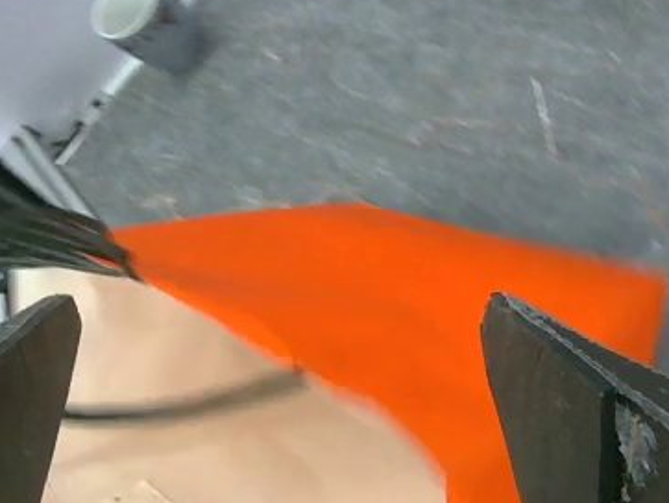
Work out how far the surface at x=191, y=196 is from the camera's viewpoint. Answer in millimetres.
651
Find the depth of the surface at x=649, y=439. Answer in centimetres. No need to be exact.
9
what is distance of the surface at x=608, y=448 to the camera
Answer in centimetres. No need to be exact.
10
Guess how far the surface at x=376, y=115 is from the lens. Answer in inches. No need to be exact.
24
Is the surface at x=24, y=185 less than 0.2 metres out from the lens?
no
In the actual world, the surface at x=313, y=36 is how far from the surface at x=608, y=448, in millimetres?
595
